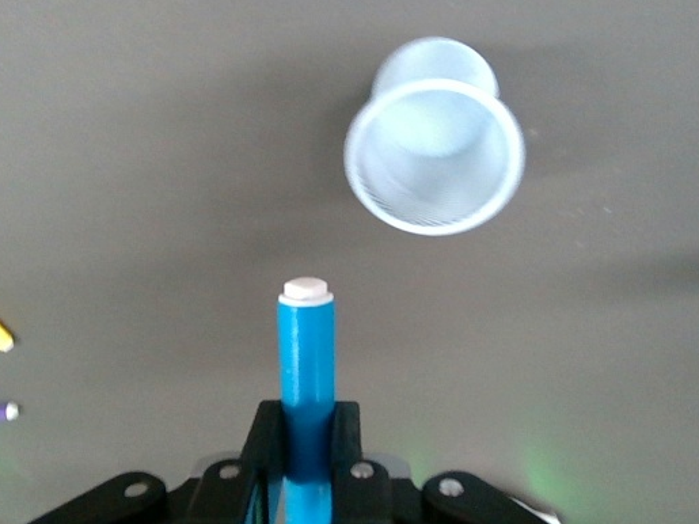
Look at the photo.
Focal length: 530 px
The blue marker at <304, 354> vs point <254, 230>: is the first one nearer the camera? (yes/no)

Yes

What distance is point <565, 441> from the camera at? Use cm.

About 55.1 centimetres

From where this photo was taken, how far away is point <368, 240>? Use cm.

About 43.1 centimetres

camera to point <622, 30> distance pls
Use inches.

About 12.5 inches

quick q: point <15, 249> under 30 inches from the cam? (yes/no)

Yes

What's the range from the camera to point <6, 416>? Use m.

About 0.647 metres

